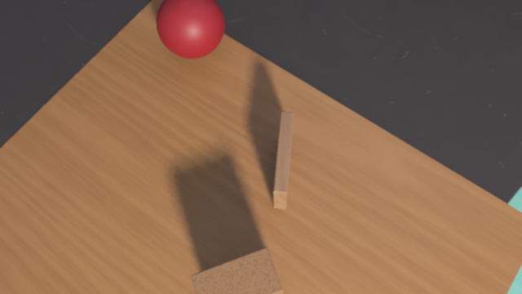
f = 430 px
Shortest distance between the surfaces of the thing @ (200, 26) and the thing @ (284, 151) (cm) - 12cm
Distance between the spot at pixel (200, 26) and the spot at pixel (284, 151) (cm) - 16cm
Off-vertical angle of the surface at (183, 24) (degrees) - 51 degrees
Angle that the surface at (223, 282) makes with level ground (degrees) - 0 degrees
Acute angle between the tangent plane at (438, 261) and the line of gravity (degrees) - 90 degrees
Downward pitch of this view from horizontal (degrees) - 67 degrees
